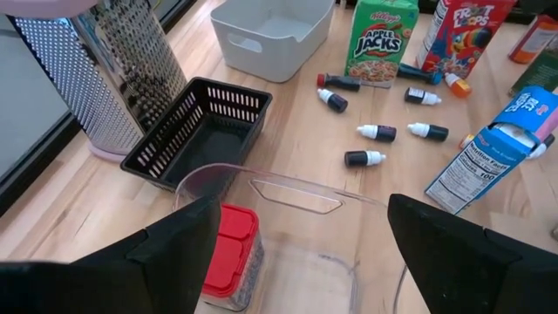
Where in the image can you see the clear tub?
(300, 205)

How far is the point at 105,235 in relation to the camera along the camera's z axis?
11.82 inches

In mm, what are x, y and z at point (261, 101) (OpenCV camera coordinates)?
(-24, -73, 355)

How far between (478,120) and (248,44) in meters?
0.34

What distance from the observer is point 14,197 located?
321 mm

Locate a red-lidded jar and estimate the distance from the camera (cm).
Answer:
(230, 260), 20.0 cm

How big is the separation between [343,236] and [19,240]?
0.34 metres

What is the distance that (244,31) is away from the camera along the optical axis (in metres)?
0.39

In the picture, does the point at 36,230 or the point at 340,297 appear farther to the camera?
the point at 36,230

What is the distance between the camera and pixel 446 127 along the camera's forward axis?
0.39m

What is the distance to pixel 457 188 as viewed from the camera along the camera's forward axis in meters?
0.28

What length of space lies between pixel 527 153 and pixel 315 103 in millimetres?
258

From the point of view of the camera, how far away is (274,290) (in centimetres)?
26.7

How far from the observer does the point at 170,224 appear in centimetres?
7.8

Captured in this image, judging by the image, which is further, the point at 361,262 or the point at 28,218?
the point at 28,218

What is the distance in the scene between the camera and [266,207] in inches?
12.54

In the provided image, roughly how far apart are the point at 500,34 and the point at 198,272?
0.67 m

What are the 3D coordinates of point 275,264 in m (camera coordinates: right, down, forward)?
(-0.005, 0.105, 0.281)

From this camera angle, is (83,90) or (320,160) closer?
(83,90)
